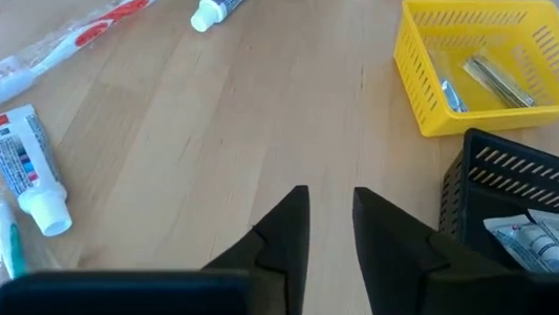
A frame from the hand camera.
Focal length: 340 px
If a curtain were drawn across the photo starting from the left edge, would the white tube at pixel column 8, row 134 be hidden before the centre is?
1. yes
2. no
1. yes
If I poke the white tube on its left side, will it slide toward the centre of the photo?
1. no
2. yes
2. yes
